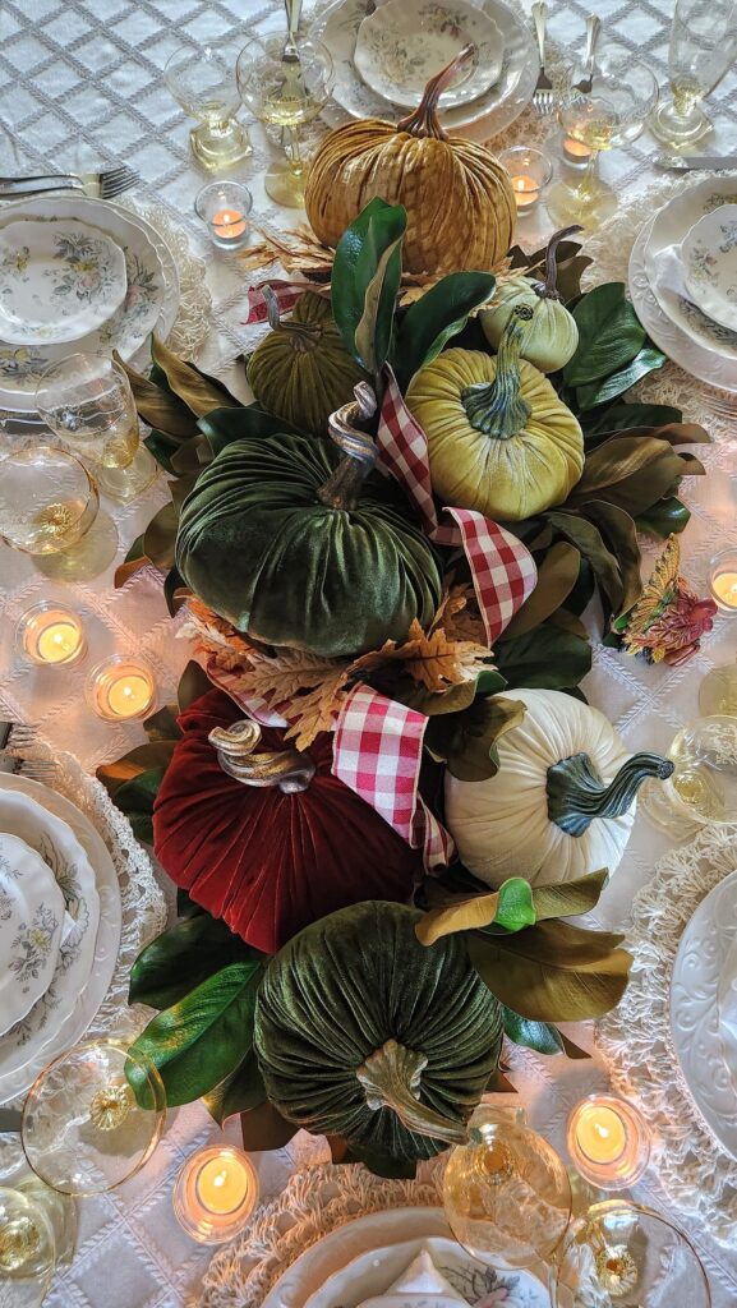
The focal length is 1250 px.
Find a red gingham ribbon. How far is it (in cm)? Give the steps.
Pixel: (388, 768)
Endpoints: (353, 691), (436, 866)
Apparent size = sqrt((436 - 353)^2 + (866 - 691)^2) = 194 px
Actual size: about 11.8 cm
Distance from the camera = focal length * actual size / apparent size = 1250 * 11.8 / 194 = 76.0 cm
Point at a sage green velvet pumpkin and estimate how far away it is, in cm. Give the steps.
Pixel: (307, 548)
Endpoints: (189, 496), (434, 606)
Apparent size = sqrt((434 - 189)^2 + (606 - 496)^2) = 269 px
Actual size: about 16.8 cm
Distance from the camera = focal length * actual size / apparent size = 1250 * 16.8 / 269 = 78.1 cm
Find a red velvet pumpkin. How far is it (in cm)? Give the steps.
Pixel: (271, 837)
Endpoints: (164, 779), (405, 901)
Apparent size = sqrt((405 - 164)^2 + (901 - 779)^2) = 270 px
Actual size: about 17.4 cm
Distance from the camera = focal length * actual size / apparent size = 1250 * 17.4 / 270 = 80.6 cm
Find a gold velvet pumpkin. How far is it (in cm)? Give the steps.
Pixel: (418, 182)
Endpoints: (318, 151), (512, 224)
Apparent size = sqrt((512 - 318)^2 + (224 - 151)^2) = 207 px
Actual size: about 15.9 cm
Distance from the camera = focal length * actual size / apparent size = 1250 * 15.9 / 207 = 96.0 cm
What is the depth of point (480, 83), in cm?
126.1
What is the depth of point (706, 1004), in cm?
86.0
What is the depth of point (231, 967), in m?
0.84
